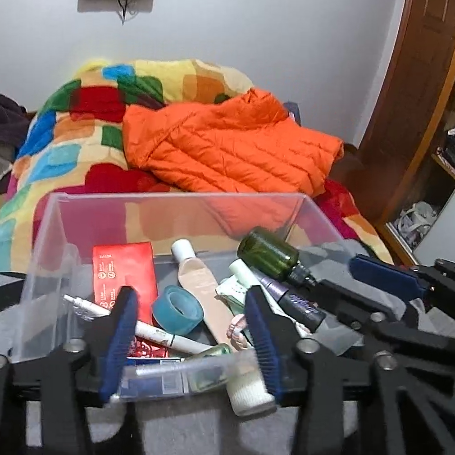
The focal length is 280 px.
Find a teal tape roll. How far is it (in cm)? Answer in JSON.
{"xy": [177, 308], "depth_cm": 21.3}
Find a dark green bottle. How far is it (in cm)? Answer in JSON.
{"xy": [271, 252], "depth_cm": 25.9}
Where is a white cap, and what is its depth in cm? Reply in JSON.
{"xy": [238, 383], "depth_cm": 16.1}
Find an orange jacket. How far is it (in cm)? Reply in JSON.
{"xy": [229, 148], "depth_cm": 53.4}
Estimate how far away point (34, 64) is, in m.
1.229
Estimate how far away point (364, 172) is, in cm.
203.9
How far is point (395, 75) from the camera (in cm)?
154.1
